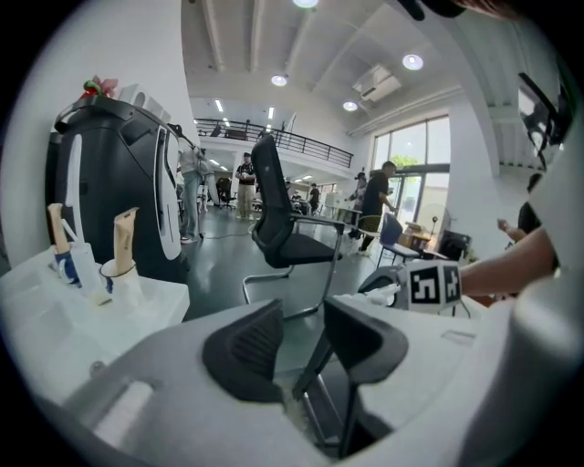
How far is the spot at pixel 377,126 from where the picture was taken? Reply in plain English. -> Depth: 4.04 m.
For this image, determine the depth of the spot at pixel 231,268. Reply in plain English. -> About 1.15 m.
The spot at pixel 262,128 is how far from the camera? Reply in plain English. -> Close to 4.48 m.
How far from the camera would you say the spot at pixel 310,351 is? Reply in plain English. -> Roughly 0.56 m from the viewpoint.
